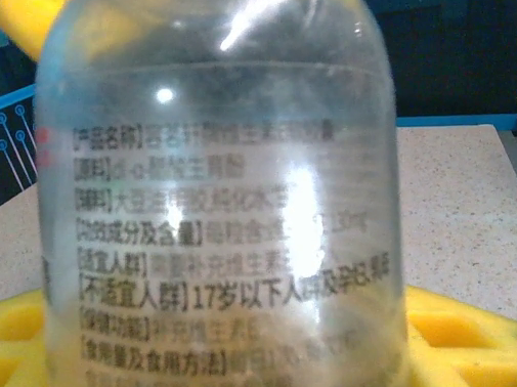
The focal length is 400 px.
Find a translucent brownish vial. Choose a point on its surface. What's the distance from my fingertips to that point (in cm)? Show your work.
Where the fingertips would meet: at (234, 292), depth ≈ 9.3 cm
Translucent brownish vial: at (219, 208), depth ≈ 4.7 cm
Ahead = object depth - fingertip depth = 4.7 - 9.3 = -4.6 cm
Right of the fingertips ≈ -0.2 cm
Down from the fingertips ≈ -2.7 cm
Total distance = √(ahead² + right² + down²) = √((-4.6)² + (-0.2)² + (-2.7)²) = 5.3 cm
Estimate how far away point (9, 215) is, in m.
0.59
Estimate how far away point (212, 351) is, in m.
0.04
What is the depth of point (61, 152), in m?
0.05
